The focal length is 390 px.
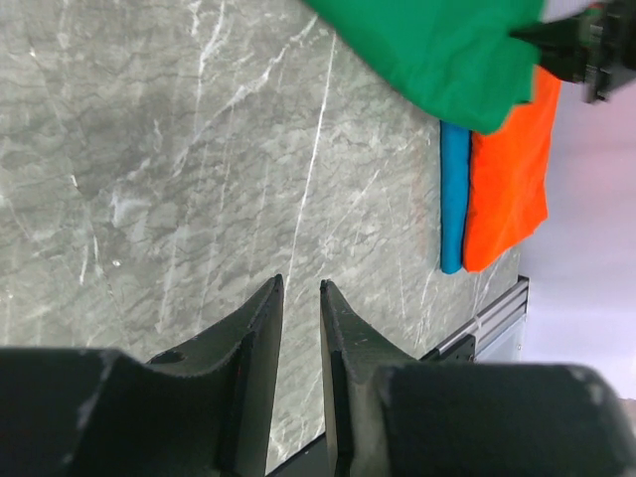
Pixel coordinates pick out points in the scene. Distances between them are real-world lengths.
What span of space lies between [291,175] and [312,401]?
0.233 metres

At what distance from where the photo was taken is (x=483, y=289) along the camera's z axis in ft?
1.940

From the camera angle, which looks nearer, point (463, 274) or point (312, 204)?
point (312, 204)

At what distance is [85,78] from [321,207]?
0.196 meters

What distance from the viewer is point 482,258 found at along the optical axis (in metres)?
0.467

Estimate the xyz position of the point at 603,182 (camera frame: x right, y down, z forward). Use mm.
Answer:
(415, -85, 556)

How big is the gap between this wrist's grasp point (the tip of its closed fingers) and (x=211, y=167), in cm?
15.7

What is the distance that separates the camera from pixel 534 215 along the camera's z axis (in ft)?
1.758

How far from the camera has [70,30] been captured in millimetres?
205

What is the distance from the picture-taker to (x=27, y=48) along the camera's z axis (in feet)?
0.642

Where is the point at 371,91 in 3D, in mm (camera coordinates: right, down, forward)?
(50, -136, 353)

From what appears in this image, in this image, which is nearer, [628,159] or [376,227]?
[376,227]

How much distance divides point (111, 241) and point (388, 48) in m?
0.258

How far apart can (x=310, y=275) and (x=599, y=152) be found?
0.478 m

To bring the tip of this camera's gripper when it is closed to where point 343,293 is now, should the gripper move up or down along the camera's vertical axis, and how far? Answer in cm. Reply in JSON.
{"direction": "down", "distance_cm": 3.5}

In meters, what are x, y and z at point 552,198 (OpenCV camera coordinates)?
(0.376, -0.068, 0.615)

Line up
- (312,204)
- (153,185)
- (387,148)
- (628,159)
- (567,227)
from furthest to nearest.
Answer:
1. (567,227)
2. (628,159)
3. (387,148)
4. (312,204)
5. (153,185)

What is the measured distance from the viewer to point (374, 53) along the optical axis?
1.062 ft

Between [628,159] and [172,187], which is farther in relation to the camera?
[628,159]

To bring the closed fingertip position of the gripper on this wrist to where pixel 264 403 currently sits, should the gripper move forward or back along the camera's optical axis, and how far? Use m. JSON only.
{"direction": "back", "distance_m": 0.052}

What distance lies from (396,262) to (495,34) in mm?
241

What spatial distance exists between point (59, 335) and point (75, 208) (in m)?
0.079

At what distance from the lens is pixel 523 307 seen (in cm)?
71.0

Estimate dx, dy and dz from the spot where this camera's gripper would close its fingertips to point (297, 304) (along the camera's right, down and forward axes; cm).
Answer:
(-1.1, 4.0, 20.4)

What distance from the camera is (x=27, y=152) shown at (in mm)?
205

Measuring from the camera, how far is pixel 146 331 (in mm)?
269

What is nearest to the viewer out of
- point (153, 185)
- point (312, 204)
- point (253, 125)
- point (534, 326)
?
point (153, 185)
